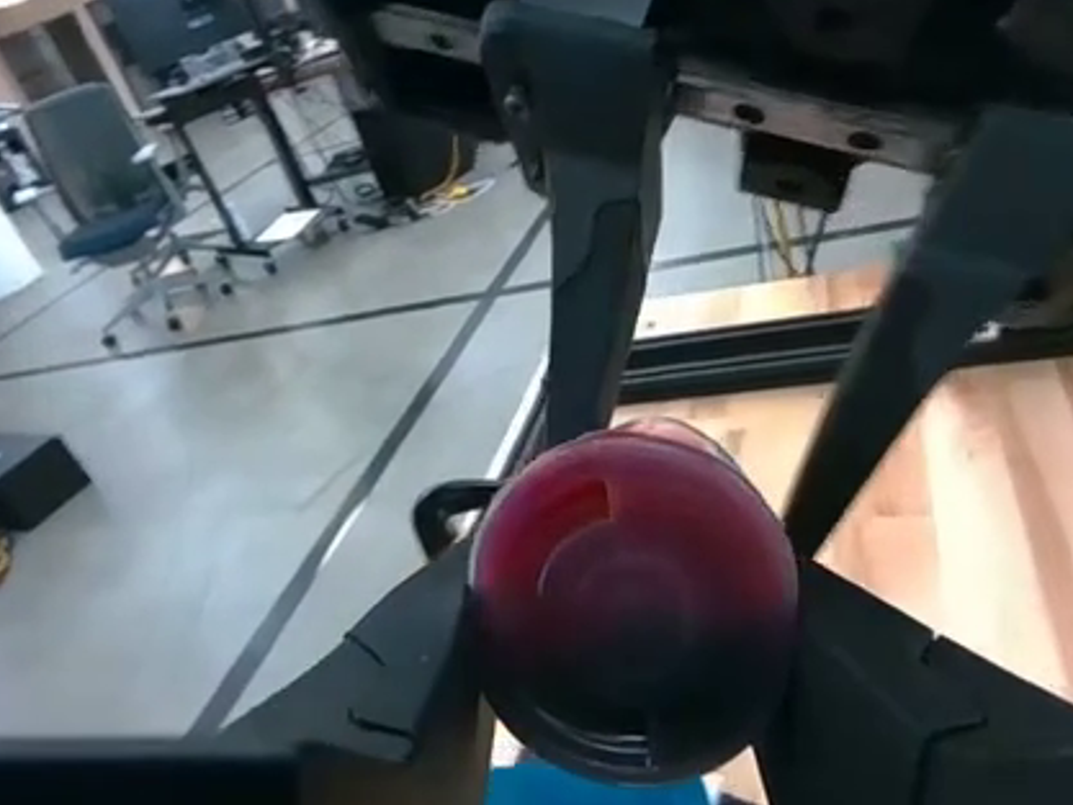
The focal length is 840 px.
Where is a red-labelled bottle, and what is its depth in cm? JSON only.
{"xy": [634, 572], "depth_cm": 8.1}
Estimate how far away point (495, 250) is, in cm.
360.6
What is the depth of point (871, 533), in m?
0.484
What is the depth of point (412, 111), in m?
0.182
